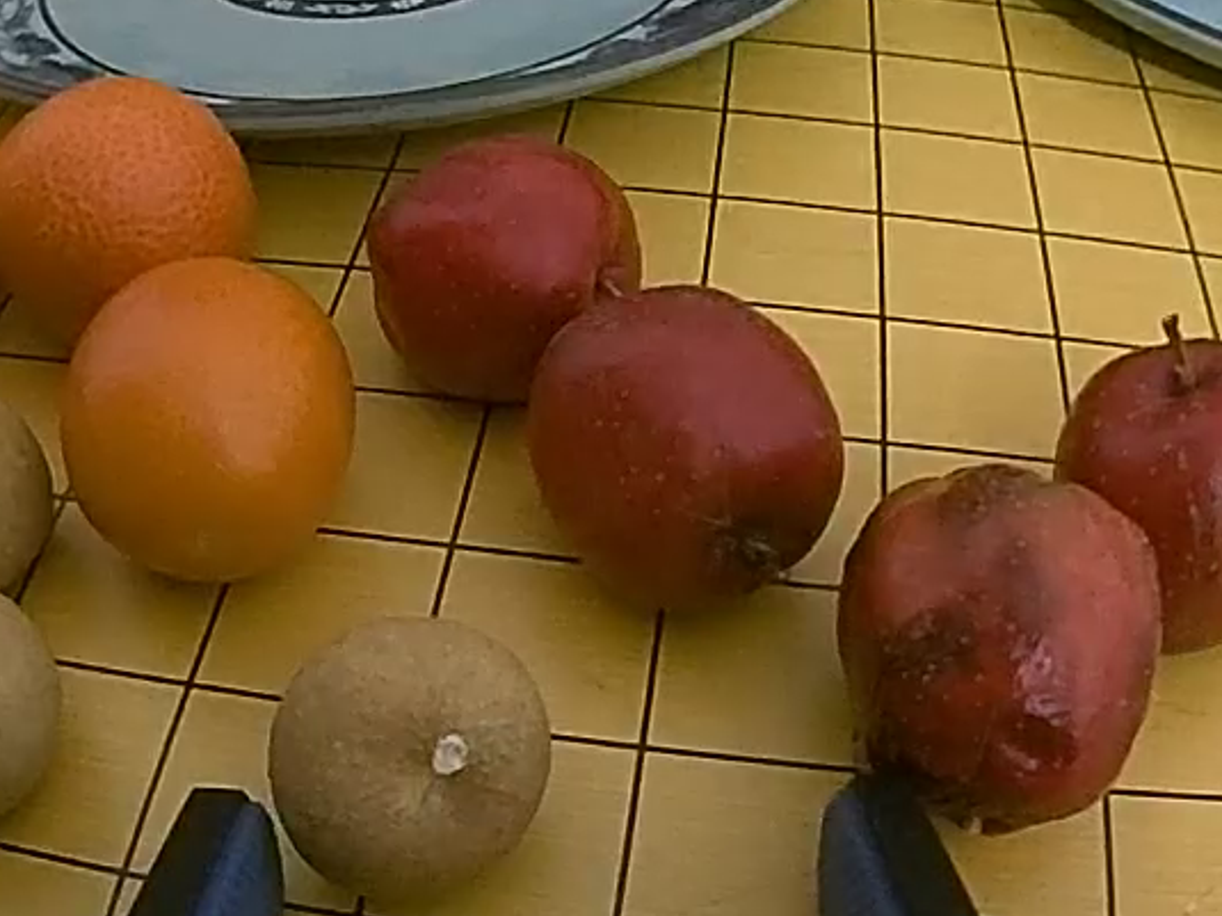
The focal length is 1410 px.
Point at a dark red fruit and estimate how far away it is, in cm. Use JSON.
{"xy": [684, 437], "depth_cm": 13.1}
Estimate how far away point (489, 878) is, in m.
0.127
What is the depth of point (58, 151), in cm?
15.5
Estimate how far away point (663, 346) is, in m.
0.135
